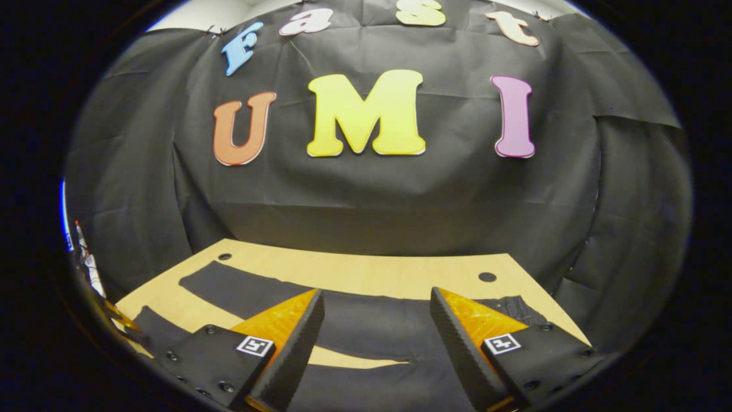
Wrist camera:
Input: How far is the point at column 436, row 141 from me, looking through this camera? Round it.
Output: That's 56 cm.
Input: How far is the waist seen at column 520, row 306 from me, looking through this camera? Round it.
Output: That's 34 cm.
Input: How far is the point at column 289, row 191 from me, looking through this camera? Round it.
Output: That's 67 cm.
